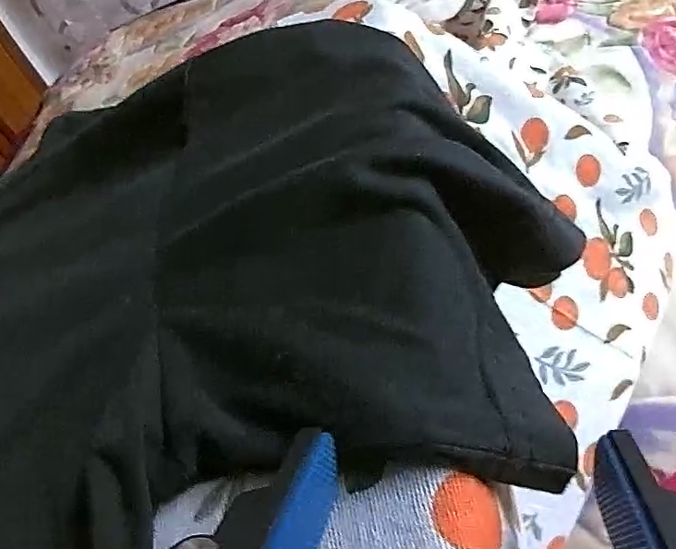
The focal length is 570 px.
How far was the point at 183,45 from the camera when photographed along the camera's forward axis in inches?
44.07

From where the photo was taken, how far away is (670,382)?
335 mm

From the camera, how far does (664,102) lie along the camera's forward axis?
0.507m

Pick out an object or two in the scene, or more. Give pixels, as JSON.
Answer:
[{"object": "shirt", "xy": [247, 259]}]

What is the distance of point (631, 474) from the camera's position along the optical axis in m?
0.089

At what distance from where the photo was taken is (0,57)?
6.059 feet

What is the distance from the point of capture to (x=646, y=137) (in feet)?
1.594

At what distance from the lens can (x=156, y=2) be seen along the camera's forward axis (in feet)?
6.130
